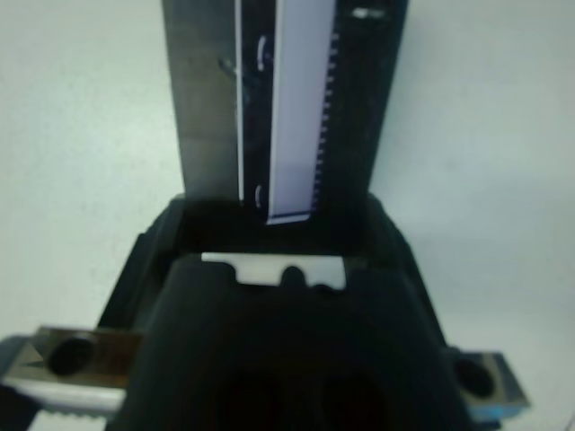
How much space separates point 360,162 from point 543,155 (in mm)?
132

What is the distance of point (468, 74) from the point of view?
0.13 meters

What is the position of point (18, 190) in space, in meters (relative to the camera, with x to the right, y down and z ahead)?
(-0.144, -0.015, 0.148)

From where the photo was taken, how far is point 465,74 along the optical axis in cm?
13.0

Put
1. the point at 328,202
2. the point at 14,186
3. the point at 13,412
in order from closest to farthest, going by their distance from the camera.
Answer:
1. the point at 13,412
2. the point at 328,202
3. the point at 14,186

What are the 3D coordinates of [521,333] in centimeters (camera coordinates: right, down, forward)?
(16.0, 7.5, 16.5)

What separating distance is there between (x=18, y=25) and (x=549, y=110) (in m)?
0.28

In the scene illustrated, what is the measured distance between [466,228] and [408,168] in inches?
1.97

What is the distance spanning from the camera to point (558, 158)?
0.14 m

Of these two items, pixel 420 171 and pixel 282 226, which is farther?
pixel 420 171

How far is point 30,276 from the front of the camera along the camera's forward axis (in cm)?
15.9

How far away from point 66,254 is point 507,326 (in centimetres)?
27.4

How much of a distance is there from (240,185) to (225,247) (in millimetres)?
25

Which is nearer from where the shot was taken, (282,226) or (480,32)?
(282,226)

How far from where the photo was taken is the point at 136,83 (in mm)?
136

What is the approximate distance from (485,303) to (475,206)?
0.06 metres

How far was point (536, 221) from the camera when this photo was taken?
5.88 inches

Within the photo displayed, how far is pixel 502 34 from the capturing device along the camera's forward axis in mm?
123

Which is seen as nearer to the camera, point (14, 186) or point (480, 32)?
point (480, 32)

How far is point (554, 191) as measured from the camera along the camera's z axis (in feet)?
0.47

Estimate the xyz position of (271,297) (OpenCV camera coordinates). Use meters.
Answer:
(0.000, 0.016, 0.052)

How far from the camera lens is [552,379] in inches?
6.87

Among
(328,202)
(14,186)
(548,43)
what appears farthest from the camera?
(14,186)
